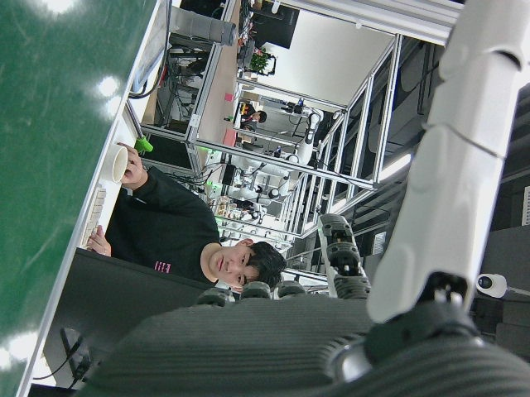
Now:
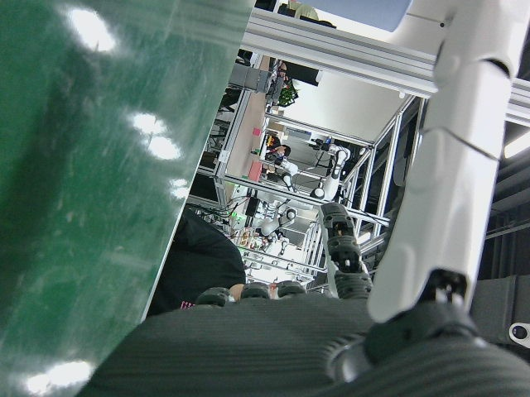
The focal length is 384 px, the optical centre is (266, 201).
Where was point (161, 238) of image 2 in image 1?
[96, 129]
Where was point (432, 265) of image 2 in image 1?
moved
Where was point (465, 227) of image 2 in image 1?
moved
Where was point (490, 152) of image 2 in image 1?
moved
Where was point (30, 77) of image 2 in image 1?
out of view
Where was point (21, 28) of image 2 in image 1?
out of view
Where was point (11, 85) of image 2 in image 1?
out of view
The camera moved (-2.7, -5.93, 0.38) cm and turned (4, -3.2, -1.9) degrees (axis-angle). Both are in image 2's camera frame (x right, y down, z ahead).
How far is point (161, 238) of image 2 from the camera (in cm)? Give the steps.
Match in image 1: (96, 129)
Lens distortion: small
Without the rotation = (96, 129) rotated by (-4, 3.2, 1.9) degrees = (125, 153)
Shift in y = 153 - 238 = -85 px
Pixels from centre = 153 - 201 = -48 px
Depth = (focal length * move down - pixels from centre * move ahead) / shift = (384 * (-5.93) - (-48) * 0.38) / (-85) = (-2277.12 - (-18.24)) / (-85) = -2258.88 / (-85) = 26.6 cm
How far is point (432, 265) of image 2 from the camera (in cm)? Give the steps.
Match in image 1: it moved, so can't triangulate
Depth by eye ≈ 9.2 cm
